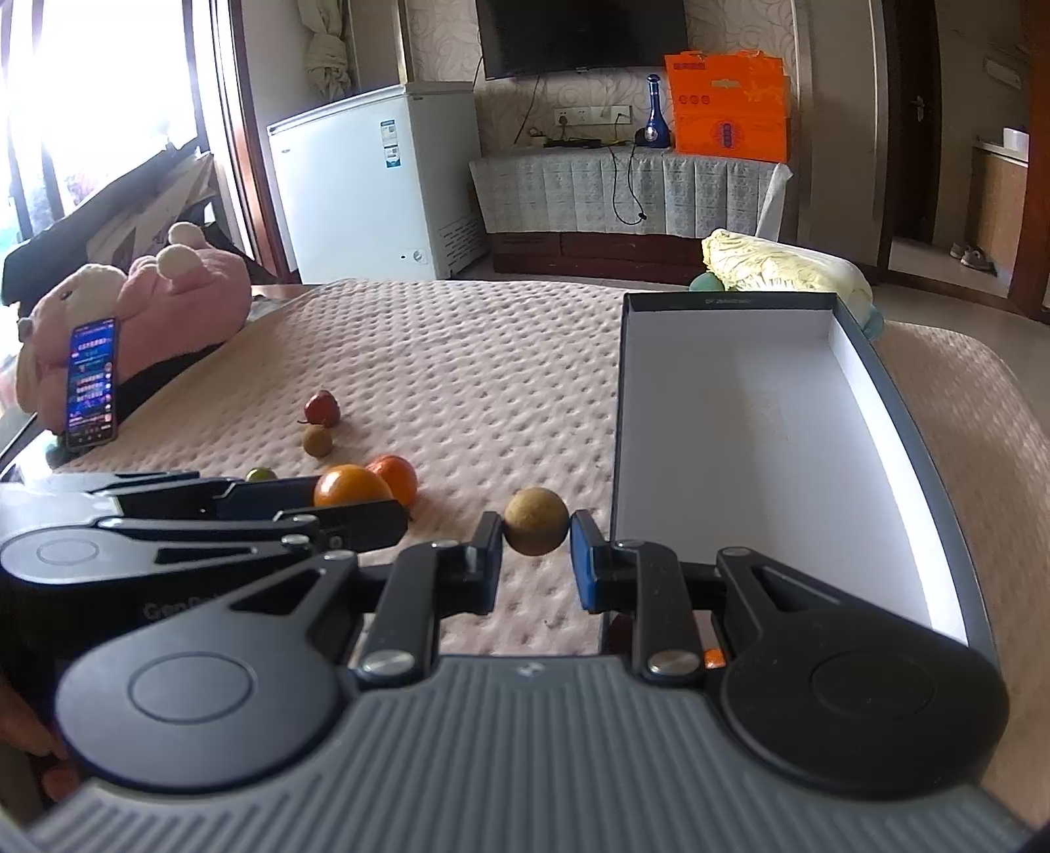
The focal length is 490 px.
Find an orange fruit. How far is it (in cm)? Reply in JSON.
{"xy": [402, 472], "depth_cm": 29.0}
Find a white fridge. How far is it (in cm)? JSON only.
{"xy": [373, 173], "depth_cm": 175.0}
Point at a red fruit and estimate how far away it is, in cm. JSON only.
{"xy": [322, 410], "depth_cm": 37.4}
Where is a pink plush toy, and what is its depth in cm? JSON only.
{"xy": [184, 300], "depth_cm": 48.6}
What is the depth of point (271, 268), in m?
2.203
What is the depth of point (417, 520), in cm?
28.9
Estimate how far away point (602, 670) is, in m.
0.054
